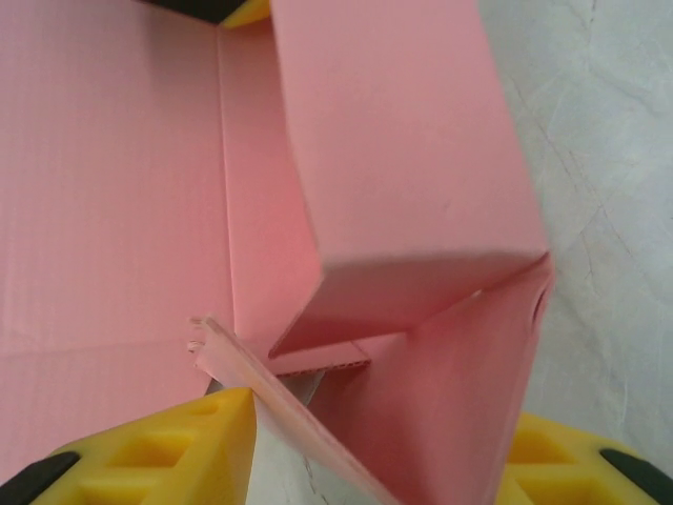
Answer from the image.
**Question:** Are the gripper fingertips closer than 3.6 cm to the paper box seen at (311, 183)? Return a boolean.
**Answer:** false

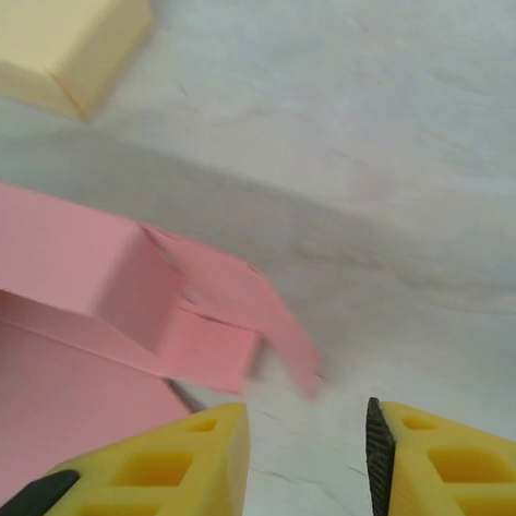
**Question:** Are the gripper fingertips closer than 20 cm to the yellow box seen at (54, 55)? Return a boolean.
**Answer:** false

